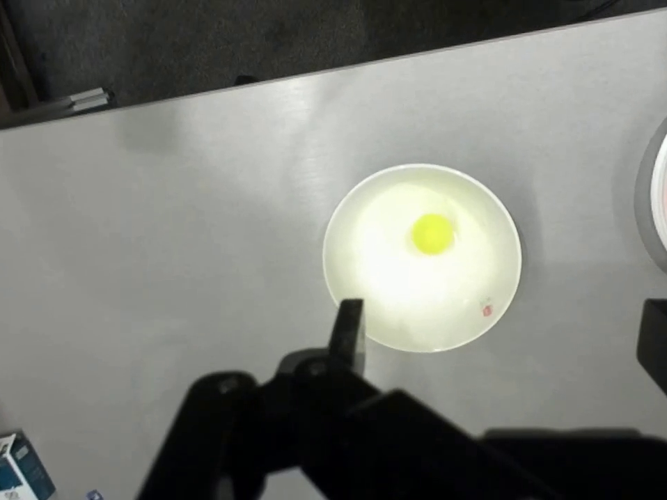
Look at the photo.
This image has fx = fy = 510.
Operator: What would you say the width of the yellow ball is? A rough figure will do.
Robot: ~4cm
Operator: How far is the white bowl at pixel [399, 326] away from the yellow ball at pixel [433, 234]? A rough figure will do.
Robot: ~10cm
